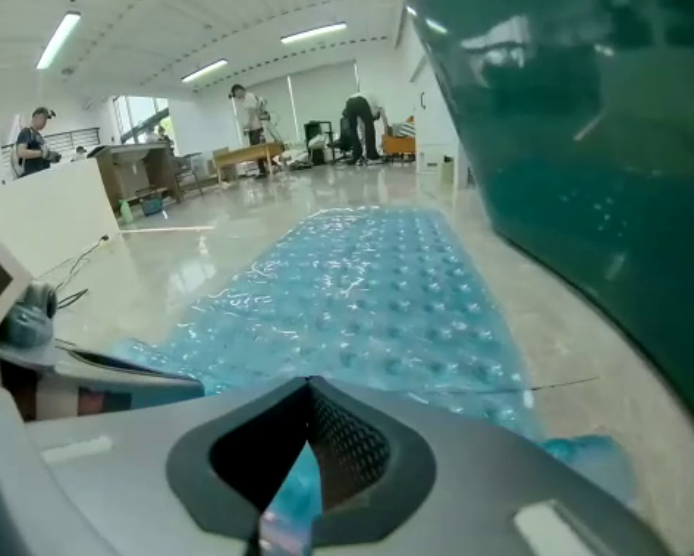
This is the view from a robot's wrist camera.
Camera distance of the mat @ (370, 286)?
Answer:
about 31.1cm
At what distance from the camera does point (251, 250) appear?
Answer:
about 47.4cm
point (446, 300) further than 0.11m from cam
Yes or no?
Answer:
yes
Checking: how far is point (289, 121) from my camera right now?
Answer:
about 448.7cm
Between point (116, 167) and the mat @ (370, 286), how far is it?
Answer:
about 248.6cm
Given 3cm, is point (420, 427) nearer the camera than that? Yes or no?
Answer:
no
